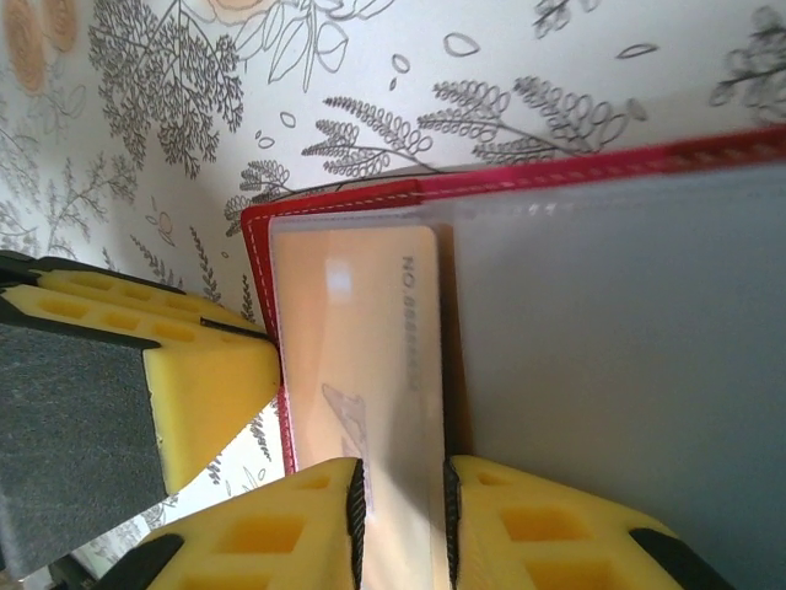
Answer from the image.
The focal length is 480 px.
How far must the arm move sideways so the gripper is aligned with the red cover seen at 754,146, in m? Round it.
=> Right 0.05 m.
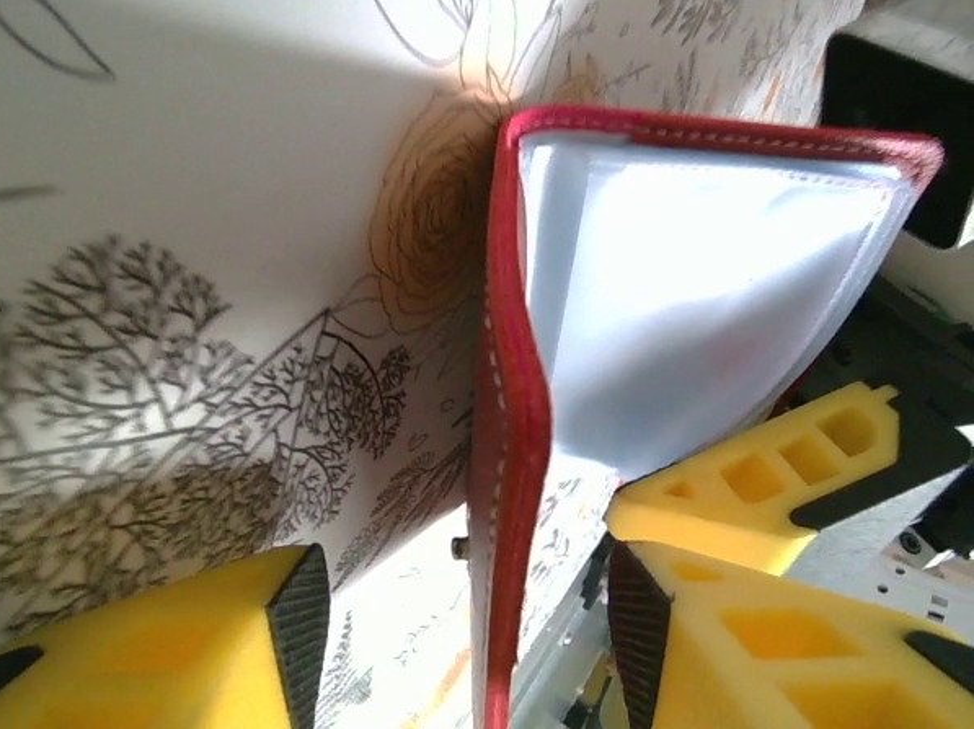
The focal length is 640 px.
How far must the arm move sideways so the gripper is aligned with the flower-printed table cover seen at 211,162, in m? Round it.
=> Left 0.03 m.
